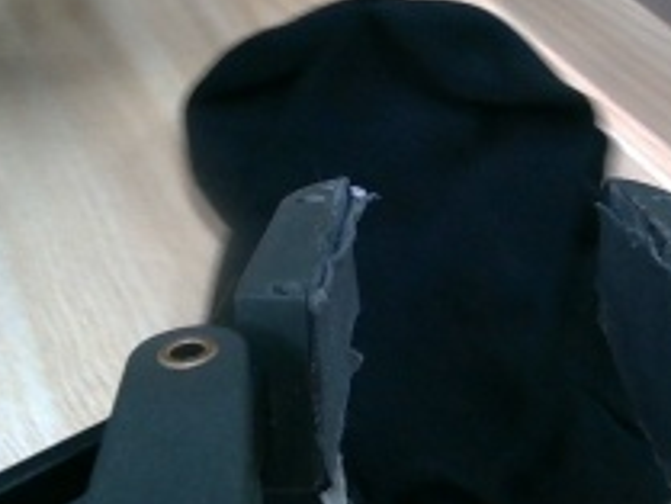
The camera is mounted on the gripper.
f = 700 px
Prompt: Depth to the spot at pixel (x=521, y=470), please. Give it in mm. A rough figure will do. Don't use digits.
Response: one hundred forty-two millimetres

Prompt: Depth to the spot at pixel (x=69, y=24), please. Give it in mm. A rough figure will do. Don't use digits.
Response: two hundred forty-four millimetres

Prompt: Depth to the spot at pixel (x=319, y=264), please. Give it in mm. A rough figure will do. Don't use digits.
Response: seventy-nine millimetres

Prompt: Depth to the spot at pixel (x=364, y=78), please. Give it in mm. A rough figure will do. Don't use digits.
Response: one hundred ninety-five millimetres

Prompt: Depth to the spot at pixel (x=43, y=69), please. Give it in mm. A rough figure will do. Don't use digits.
Response: two hundred thirty-four millimetres

Prompt: Depth to the spot at pixel (x=101, y=284), please. Give it in mm. A rough figure will do. Don't use digits.
Response: one hundred eighty-seven millimetres

